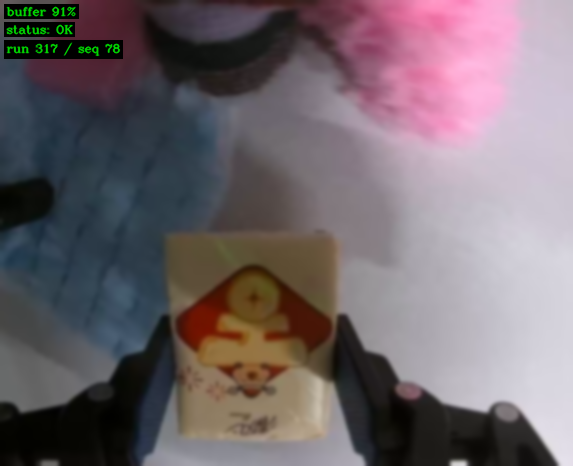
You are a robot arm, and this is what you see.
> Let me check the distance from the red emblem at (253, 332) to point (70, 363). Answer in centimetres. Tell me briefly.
My estimate is 9.5 centimeters.
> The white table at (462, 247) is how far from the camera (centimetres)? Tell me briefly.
I'd say 11.4 centimeters.
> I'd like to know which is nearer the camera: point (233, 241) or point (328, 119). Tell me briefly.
Point (233, 241) is nearer.
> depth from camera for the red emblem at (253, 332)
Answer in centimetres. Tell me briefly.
It's about 9.6 centimeters away.
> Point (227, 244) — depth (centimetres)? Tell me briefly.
Maybe 9.4 centimeters.
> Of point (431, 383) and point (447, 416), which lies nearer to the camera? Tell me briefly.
I'd say point (447, 416).
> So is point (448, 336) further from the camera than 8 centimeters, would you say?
Yep.
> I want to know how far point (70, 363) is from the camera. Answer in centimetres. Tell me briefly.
12.6 centimeters from the camera.
